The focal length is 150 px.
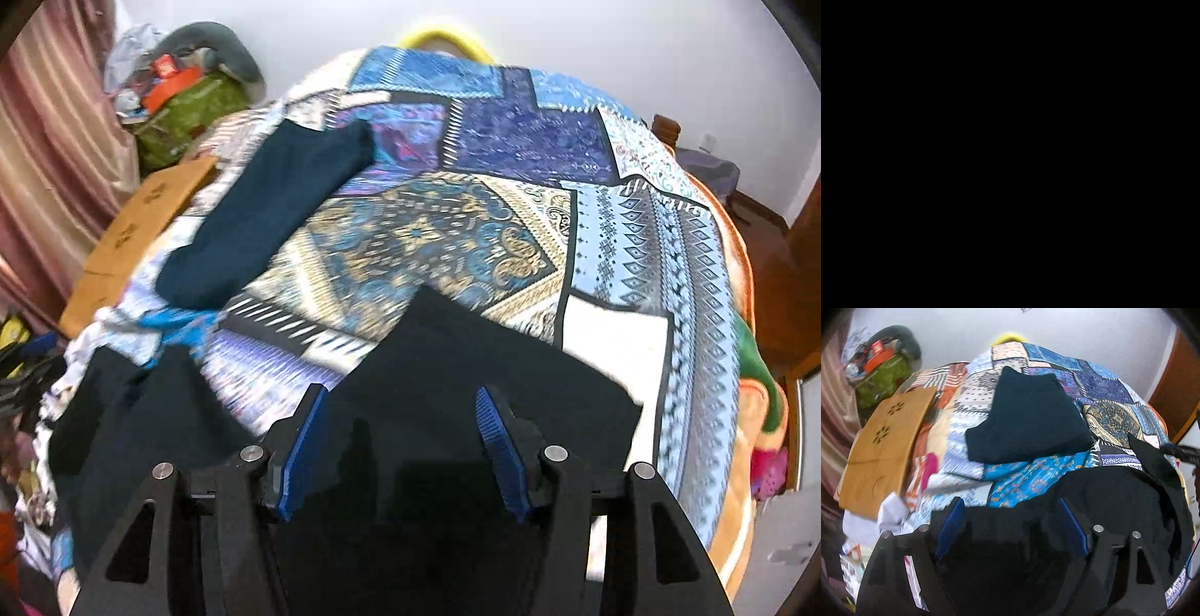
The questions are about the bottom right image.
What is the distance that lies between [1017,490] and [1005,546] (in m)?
0.111

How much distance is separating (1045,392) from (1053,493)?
28.4 centimetres

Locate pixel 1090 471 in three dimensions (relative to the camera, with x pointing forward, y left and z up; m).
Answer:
(0.190, -0.116, -0.016)

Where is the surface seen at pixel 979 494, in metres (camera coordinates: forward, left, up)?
(0.250, 0.056, -0.060)

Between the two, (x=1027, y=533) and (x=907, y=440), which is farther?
(x=907, y=440)

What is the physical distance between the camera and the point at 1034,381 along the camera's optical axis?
385 millimetres

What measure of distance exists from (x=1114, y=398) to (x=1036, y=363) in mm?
307

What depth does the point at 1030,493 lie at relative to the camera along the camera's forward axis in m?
0.253

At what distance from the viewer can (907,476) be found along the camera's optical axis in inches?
12.14

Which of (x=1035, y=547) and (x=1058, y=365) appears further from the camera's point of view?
(x=1058, y=365)

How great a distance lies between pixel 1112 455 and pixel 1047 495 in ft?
0.466

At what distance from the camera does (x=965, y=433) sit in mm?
305

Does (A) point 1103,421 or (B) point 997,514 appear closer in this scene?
(B) point 997,514

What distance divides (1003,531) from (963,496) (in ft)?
0.318

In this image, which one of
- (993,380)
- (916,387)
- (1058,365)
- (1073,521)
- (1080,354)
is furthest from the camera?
(1080,354)

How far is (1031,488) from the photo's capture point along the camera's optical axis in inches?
10.14

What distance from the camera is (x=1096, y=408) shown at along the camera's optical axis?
0.295 metres

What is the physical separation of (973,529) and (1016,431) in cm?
20.1

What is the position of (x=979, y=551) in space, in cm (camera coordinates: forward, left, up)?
(15.9, 4.0, -11.8)

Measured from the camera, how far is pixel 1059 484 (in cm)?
20.9

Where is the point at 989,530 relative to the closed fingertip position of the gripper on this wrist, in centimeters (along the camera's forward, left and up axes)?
(5.1, 2.9, -6.0)

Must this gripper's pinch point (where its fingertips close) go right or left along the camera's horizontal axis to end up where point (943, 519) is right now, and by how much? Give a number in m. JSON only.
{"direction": "left", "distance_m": 0.041}

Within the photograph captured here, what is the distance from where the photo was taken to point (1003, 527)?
0.609 ft

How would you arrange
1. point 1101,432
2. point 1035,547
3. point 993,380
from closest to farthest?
point 1035,547 → point 1101,432 → point 993,380

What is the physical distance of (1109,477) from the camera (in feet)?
0.571

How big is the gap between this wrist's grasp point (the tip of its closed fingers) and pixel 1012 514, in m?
0.081

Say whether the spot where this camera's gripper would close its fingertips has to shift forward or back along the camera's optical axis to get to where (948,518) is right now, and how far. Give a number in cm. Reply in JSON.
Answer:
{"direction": "back", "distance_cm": 4.9}
